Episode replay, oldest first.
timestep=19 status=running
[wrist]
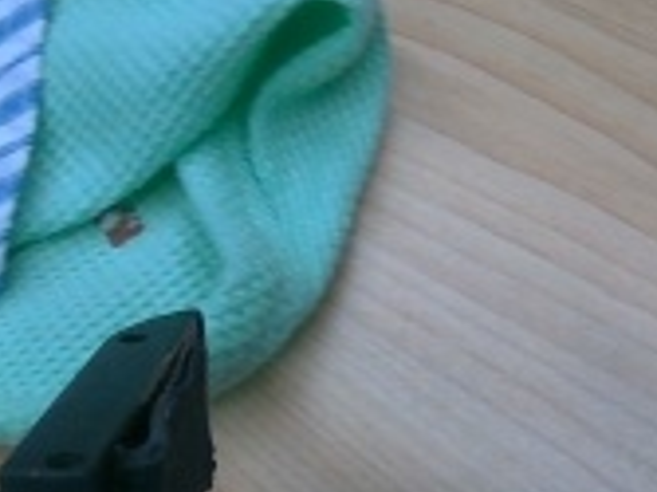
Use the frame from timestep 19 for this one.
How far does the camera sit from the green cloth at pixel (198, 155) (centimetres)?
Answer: 15.3 cm
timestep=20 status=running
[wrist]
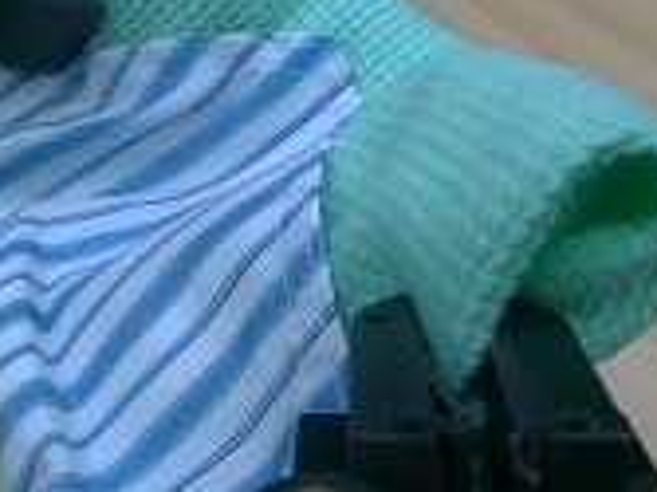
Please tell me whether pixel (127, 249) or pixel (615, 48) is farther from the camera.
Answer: Pixel (615, 48)
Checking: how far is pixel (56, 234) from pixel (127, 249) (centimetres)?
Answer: 2.1 cm
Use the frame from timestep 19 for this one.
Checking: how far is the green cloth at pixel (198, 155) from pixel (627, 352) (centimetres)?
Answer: 8.1 cm
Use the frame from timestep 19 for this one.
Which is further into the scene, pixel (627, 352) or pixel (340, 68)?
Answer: Pixel (340, 68)
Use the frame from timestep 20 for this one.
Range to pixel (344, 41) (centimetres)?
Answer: 15.4 cm
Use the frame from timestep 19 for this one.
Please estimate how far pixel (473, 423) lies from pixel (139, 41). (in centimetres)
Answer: 8.6 cm
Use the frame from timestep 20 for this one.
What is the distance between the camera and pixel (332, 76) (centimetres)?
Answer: 15.0 cm
